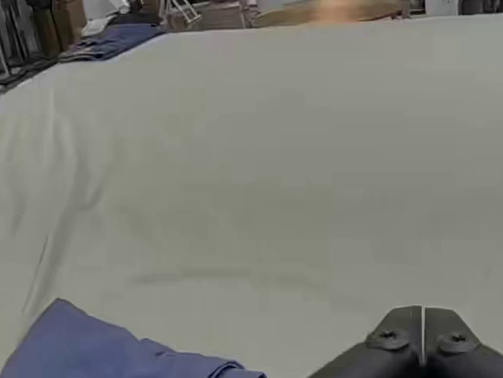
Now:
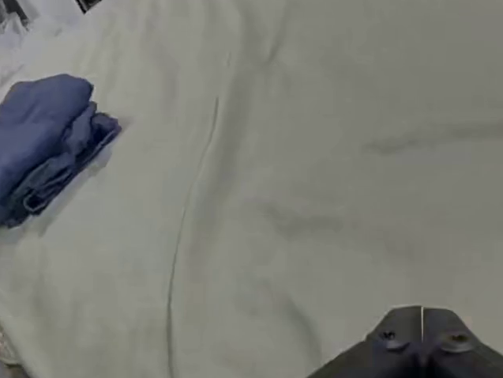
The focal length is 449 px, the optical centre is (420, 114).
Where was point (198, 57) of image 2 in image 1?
[42, 193]
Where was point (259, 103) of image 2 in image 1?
[78, 239]
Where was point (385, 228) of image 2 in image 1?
[136, 332]
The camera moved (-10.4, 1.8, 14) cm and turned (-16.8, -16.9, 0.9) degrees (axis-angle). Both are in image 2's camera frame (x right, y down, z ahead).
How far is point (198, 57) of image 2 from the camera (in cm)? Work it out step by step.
Match in image 1: (42, 193)
Lens distortion: too large to triangulate
Depth by eye ≈ 44.4 cm
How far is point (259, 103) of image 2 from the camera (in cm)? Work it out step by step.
Match in image 1: (78, 239)
Lens distortion: too large to triangulate
Depth by eye ≈ 34.4 cm
